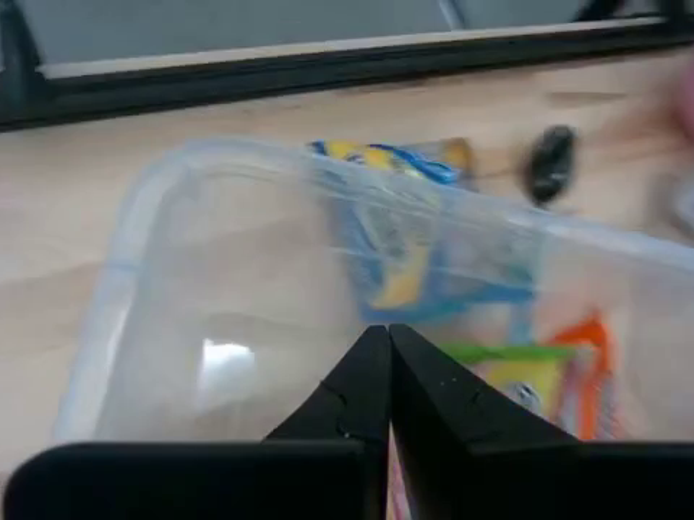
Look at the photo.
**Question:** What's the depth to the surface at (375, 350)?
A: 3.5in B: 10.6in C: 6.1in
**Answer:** A

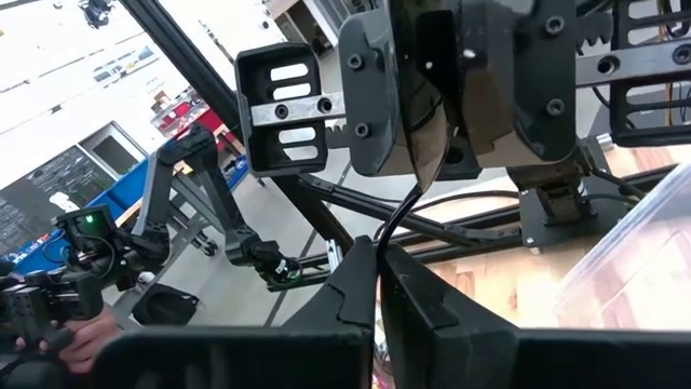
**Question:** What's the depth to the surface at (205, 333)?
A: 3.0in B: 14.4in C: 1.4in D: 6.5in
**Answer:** C

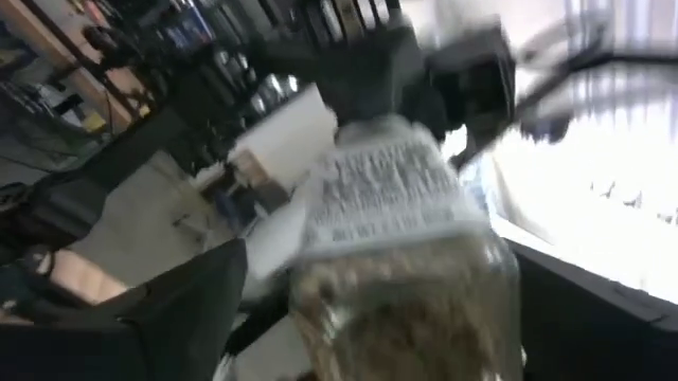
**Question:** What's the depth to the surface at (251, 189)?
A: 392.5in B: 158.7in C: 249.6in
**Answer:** B

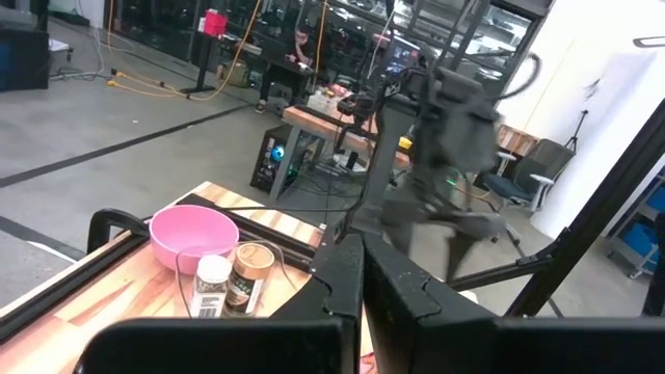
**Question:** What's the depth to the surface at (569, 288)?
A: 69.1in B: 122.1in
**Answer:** B

